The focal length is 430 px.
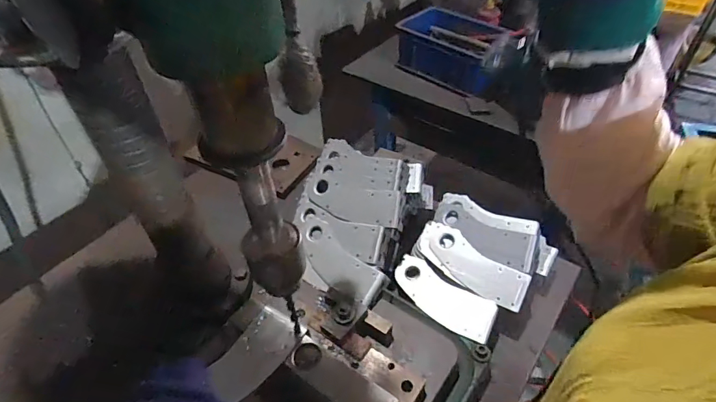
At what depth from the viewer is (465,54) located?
1152 millimetres

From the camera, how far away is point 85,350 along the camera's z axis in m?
0.726

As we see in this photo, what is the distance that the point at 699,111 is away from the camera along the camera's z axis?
228.5cm

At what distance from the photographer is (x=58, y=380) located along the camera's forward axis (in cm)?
69.2

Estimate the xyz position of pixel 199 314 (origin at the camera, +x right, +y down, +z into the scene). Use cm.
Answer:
(-30.3, 21.7, 82.0)

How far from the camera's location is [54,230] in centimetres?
117.5

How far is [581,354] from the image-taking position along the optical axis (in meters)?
0.274

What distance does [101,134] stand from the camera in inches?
17.33

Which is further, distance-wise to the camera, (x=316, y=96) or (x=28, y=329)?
(x=28, y=329)

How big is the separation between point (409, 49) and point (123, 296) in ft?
3.158

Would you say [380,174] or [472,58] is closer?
[380,174]

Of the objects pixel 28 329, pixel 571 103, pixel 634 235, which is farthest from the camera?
pixel 28 329

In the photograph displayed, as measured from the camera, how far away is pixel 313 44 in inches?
83.39

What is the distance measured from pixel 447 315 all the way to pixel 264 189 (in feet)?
1.425

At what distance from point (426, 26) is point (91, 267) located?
3.529 feet

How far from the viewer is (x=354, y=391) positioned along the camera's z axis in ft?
1.469

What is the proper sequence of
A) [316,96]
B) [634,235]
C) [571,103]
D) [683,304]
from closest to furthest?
[683,304] → [571,103] → [634,235] → [316,96]

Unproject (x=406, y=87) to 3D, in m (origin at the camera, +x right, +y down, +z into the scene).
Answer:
(0.141, -0.329, 1.240)

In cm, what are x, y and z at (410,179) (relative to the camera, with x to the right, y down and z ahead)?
(9.1, -3.7, 74.5)

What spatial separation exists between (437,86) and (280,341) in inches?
36.55

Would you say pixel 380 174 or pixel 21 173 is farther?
pixel 21 173

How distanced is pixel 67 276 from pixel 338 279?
0.491m

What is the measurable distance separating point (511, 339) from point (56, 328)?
74.3cm
